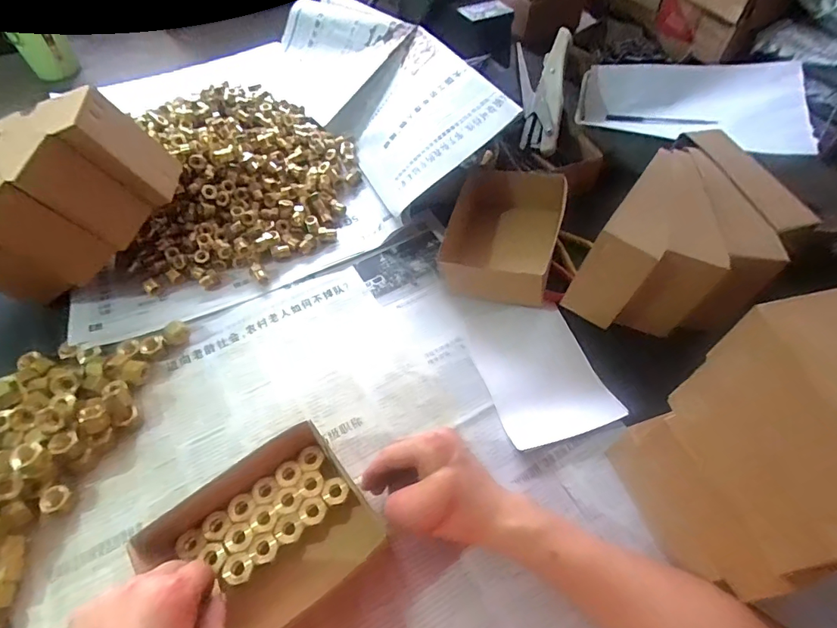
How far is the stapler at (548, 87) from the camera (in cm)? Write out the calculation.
Edge pixels: (562, 27), (545, 156)
Physical size ≈ 17.6 cm
Apparent size = sqrt((562 - 545)^2 + (156 - 27)^2) = 130 px
Focal length ≈ 480 px
Distance from the camera = focal length * physical size / apparent size = 480 * 17.6 / 130 = 65.0 cm
